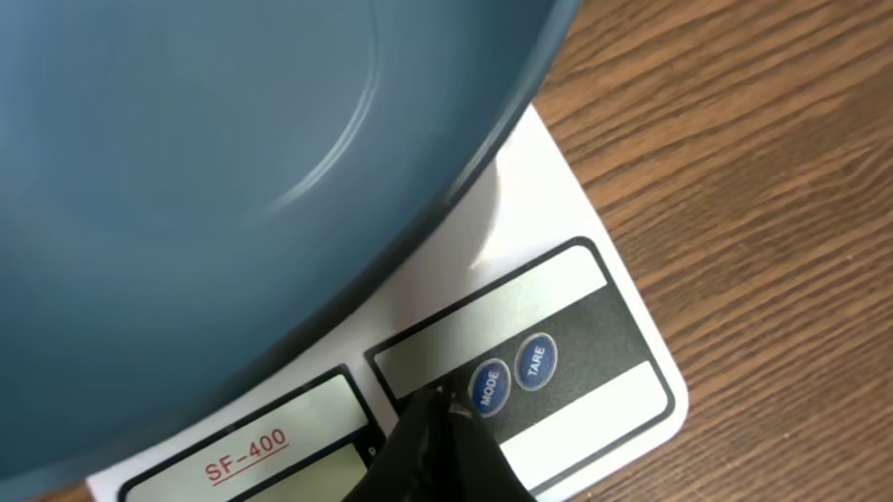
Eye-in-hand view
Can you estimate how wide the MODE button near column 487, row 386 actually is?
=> ~1.1 cm.
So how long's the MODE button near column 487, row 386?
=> ~1.5 cm.
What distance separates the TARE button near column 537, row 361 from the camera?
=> ~12.3 cm.
